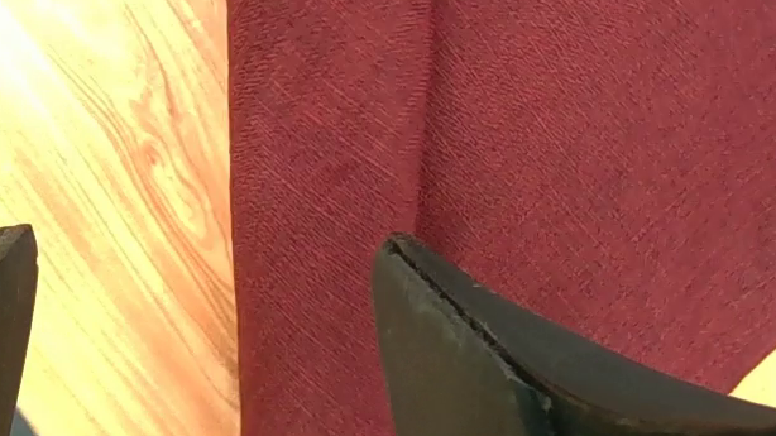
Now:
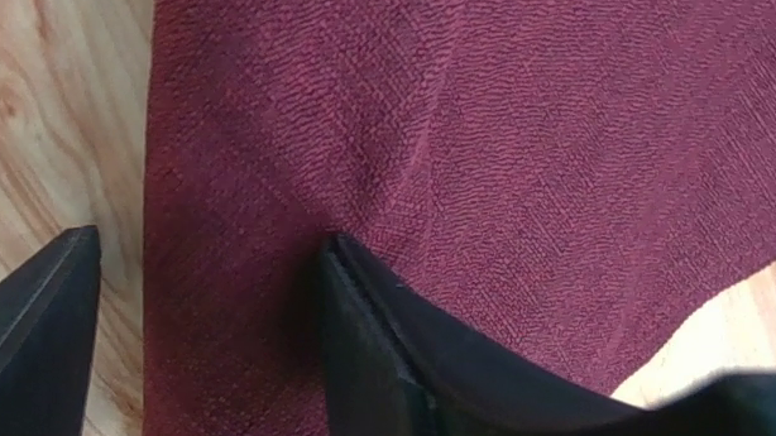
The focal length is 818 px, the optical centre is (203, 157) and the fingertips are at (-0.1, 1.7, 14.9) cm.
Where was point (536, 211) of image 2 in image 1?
[568, 237]
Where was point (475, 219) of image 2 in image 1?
[509, 241]
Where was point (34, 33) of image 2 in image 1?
[167, 113]
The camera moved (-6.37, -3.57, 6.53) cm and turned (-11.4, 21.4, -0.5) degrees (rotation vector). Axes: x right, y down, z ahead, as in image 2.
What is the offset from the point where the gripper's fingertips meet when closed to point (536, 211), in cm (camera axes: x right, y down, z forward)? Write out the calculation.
In image 1: (568, 237)
Lens distortion: small
Without the rotation = (568, 237) rotated by (11.4, -21.4, 0.5) degrees = (240, 74)
Shift in x = 240 − 536 = -296 px
Pixels from centre = 240 − 203 = 37 px
Depth = (focal length × move right − pixels from centre × move ahead) / shift = (818 × (-6.37) − 37 × 6.53) / (-296) = (-5210.66 − 241.61) / (-296) = -5452.27 / (-296) = 18.4 cm
Right of the camera = (x − centre x) × depth / focal length = (536 − 203) × 18.4 / 818 = 7.5 cm
Down from the camera = (y − centre y) × depth / focal length = (211 − 157) × 18.4 / 818 = 1.2 cm
From the fingertips = (right, down, depth) − fingertips = (7.5, 1.2, 18.4) − (-0.1, 1.7, 14.9) = (7.6, -0.5, 3.5) cm
Would the fingertips close on that exact spot? no
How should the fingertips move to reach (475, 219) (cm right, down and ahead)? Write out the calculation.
In image 1: (509, 241)
Lens distortion: small
Without the rotation = (509, 241) rotated by (11.4, -21.4, 0.5) degrees = (189, 77)
Shift in x = 189 − 475 = -286 px
Pixels from centre = 189 − 203 = -14 px
Depth = (focal length × move right − pixels from centre × move ahead) / shift = (818 × (-6.37) − (-14) × 6.53) / (-286) = (-5210.66 − (-91.42)) / (-286) = -5119.24 / (-286) = 17.9 cm
Right of the camera = (x − centre x) × depth / focal length = (475 − 203) × 17.9 / 818 = 6.0 cm
Down from the camera = (y − centre y) × depth / focal length = (219 − 157) × 17.9 / 818 = 1.4 cm
From the fingertips = (right, down, depth) − fingertips = (6.0, 1.4, 17.9) − (-0.1, 1.7, 14.9) = (6.1, -0.3, 3.0) cm
Would the fingertips close on that exact spot? no
